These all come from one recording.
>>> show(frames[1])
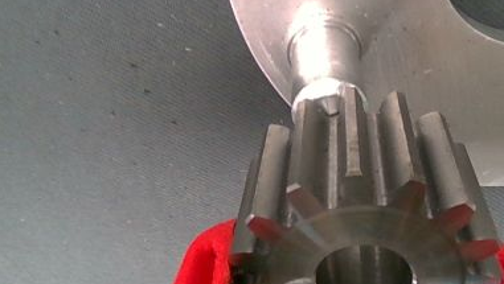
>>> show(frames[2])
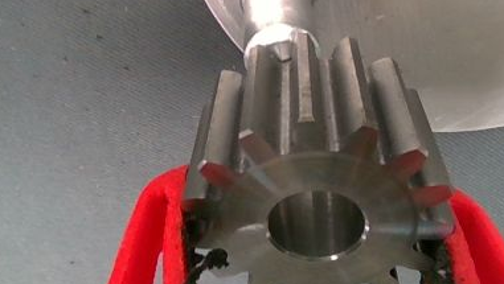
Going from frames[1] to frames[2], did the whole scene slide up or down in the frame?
Up
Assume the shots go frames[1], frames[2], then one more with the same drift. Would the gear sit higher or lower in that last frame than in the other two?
Higher
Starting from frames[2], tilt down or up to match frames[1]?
Up
